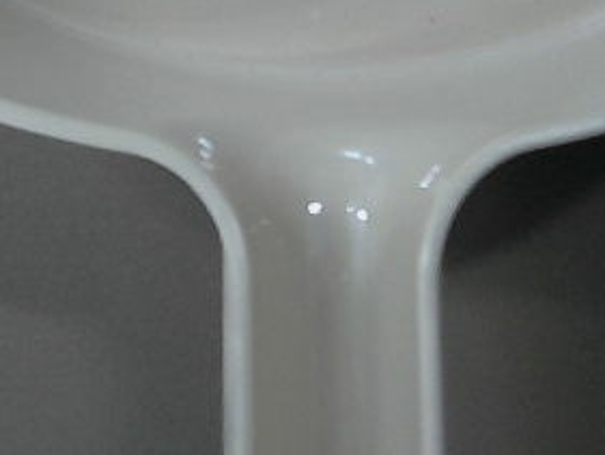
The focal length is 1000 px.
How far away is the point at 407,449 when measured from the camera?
0.457ft

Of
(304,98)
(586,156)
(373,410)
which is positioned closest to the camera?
(373,410)

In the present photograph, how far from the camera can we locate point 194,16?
0.605 feet

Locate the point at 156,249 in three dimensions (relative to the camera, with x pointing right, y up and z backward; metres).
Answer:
(-0.031, -0.004, -0.209)

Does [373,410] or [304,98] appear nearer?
[373,410]

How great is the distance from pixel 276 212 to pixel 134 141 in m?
0.022

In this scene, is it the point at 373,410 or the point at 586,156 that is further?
the point at 586,156

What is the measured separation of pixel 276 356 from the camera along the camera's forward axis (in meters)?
0.139

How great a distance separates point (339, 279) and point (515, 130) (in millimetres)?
32

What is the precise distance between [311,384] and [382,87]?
5.3 cm

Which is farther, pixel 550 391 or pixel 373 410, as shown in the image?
pixel 550 391

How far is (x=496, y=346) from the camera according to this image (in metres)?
0.209

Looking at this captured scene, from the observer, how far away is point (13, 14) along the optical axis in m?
0.179

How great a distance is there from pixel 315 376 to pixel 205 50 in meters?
0.069

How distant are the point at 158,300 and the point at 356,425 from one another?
0.261 feet

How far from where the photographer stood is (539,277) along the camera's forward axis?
0.680 feet

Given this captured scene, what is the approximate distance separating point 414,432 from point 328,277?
24 mm

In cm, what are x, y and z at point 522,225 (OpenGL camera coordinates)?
(4.4, 0.1, -20.6)

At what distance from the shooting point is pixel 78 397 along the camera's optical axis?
0.701ft

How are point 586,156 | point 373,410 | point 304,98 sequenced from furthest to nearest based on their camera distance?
point 586,156 → point 304,98 → point 373,410

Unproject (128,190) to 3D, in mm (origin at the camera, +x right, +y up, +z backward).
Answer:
(-36, 8, -208)

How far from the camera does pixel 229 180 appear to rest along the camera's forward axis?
14.0cm

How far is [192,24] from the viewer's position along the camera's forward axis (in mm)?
184
